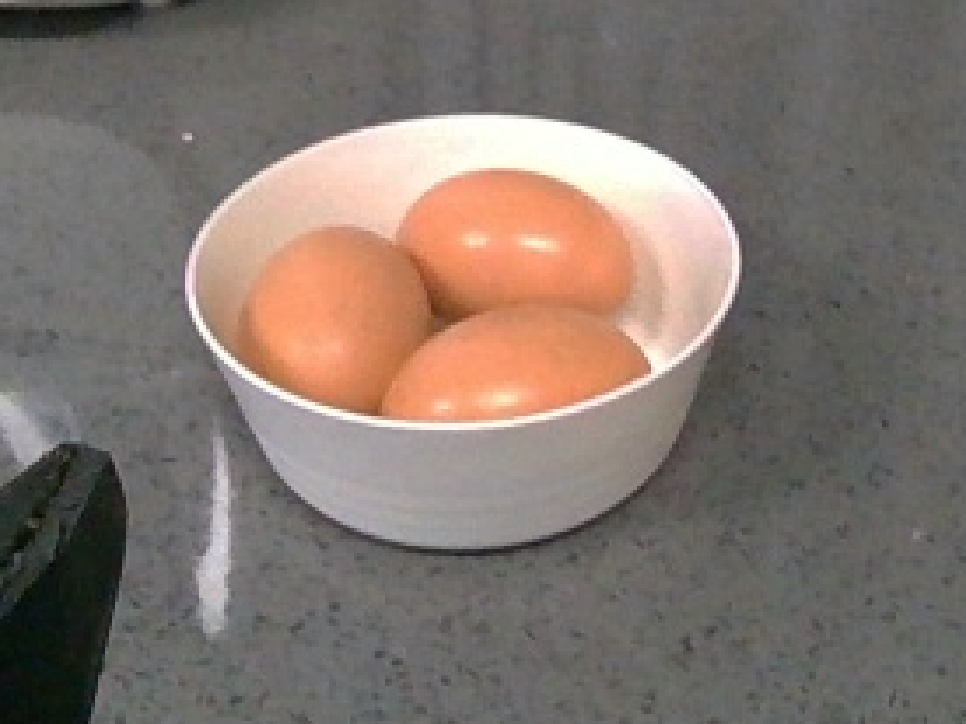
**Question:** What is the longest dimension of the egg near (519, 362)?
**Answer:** Roughly 5.0 cm

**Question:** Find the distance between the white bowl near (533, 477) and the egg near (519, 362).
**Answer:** Roughly 2.3 cm

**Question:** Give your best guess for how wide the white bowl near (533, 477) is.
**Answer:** Roughly 11.1 cm

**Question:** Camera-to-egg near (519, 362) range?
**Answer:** Roughly 27.8 cm

